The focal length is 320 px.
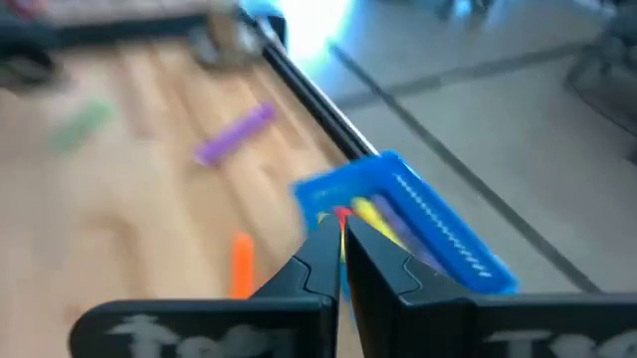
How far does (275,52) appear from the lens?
1.563 feet

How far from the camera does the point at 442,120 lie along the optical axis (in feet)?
6.031

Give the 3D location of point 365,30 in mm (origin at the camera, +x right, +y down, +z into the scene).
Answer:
(370, -1099, 2434)

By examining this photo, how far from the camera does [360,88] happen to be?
1941mm

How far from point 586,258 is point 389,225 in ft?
4.962

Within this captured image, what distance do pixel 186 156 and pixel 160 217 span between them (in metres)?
0.077

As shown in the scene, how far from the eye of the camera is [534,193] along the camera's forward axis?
5.099ft

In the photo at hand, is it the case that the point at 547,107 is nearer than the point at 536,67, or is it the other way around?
the point at 547,107

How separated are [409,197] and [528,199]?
1526 mm

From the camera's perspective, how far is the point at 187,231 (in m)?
0.291

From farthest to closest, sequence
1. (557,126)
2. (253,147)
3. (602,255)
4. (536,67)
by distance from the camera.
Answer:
(536,67) > (557,126) > (602,255) > (253,147)

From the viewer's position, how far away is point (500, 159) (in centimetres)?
168.6

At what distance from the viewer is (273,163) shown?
1.169 ft

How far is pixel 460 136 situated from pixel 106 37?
170.3cm

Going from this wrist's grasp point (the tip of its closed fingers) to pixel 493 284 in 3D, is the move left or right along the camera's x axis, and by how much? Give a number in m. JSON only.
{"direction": "right", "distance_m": 0.125}

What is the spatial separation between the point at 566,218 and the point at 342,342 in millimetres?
1670

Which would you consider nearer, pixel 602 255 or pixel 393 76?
pixel 602 255

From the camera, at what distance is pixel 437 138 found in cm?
172.4

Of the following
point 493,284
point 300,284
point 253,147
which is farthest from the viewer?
point 253,147

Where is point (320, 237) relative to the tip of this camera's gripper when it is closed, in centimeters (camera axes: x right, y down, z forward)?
(-0.9, -0.2, -2.3)

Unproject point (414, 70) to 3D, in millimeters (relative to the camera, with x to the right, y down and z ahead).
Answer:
(655, -710, 2164)

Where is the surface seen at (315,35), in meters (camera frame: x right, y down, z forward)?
(-0.011, -0.997, 2.289)

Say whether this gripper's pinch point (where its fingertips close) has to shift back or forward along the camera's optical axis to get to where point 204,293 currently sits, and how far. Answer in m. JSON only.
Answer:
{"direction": "forward", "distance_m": 0.148}

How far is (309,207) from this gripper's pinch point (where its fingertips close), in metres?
0.165

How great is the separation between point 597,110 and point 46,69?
2.850 meters

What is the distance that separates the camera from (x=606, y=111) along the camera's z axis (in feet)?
6.999

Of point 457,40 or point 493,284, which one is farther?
point 457,40
